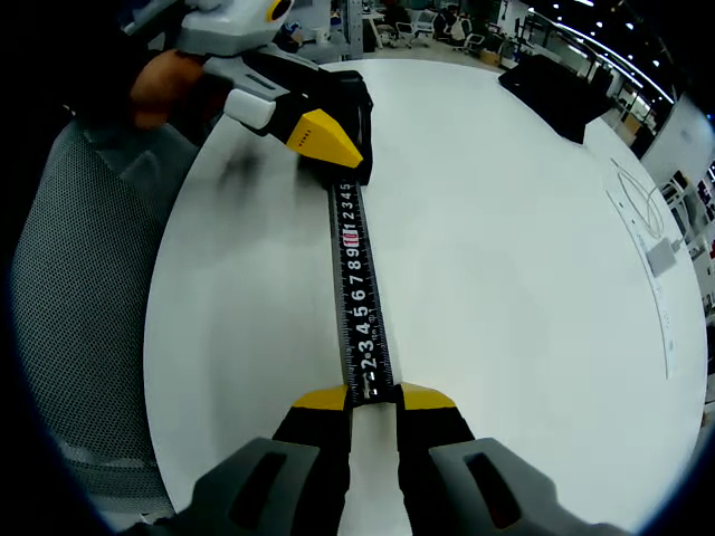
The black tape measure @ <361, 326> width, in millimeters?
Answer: about 23 millimeters
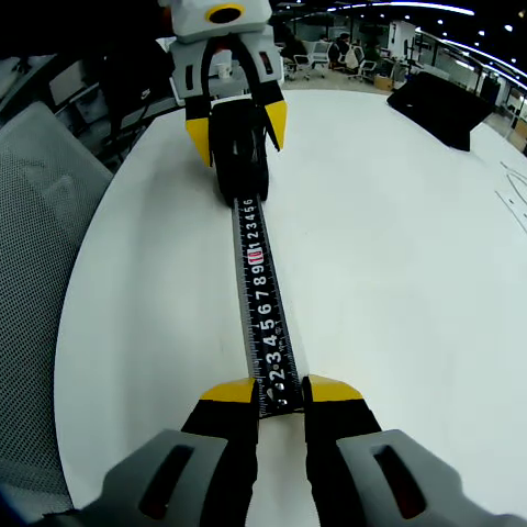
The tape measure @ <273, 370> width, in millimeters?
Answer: about 25 millimeters
